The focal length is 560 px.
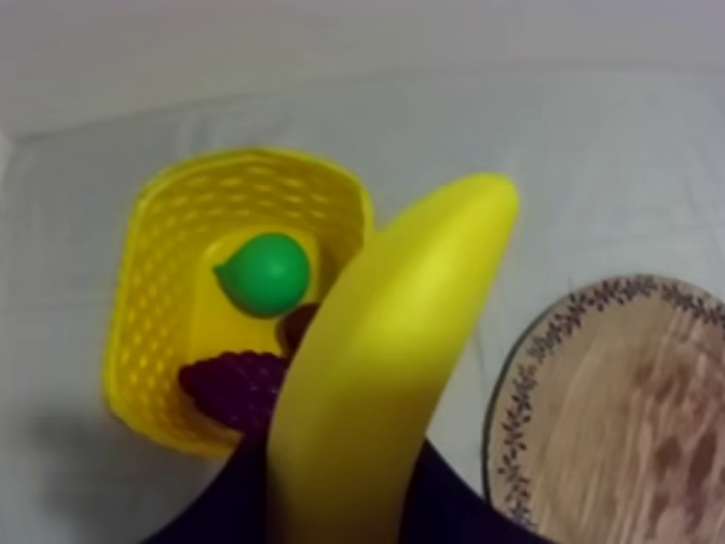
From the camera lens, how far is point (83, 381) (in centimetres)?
48.1

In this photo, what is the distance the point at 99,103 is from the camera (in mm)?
572

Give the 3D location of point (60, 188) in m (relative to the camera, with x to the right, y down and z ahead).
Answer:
(-0.338, -0.095, 0.559)

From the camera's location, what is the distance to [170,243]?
455 mm

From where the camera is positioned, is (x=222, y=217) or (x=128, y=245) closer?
(x=128, y=245)

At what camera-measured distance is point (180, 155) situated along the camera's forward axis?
1.866 feet

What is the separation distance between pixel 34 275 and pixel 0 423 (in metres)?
0.16

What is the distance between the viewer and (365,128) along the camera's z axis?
0.58 metres

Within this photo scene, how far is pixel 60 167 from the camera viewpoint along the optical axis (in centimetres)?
56.9

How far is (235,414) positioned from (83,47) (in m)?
0.40

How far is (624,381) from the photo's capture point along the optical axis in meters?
0.46

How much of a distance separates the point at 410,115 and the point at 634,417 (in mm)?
377

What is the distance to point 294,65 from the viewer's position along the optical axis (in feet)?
1.86

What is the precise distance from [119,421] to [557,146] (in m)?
0.52

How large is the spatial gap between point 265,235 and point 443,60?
0.28 metres

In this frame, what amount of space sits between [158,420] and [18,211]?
0.35 meters

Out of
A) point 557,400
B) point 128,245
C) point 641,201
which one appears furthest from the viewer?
point 641,201

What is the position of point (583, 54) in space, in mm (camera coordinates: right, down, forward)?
(259, -249, 575)

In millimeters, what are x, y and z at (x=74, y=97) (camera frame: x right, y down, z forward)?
(-324, -201, 554)

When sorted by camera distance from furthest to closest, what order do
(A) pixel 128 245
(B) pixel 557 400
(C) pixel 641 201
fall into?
1. (C) pixel 641 201
2. (B) pixel 557 400
3. (A) pixel 128 245

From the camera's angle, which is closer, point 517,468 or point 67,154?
point 517,468

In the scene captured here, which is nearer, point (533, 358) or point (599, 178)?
point (533, 358)

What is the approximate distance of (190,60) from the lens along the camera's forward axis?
0.54 m
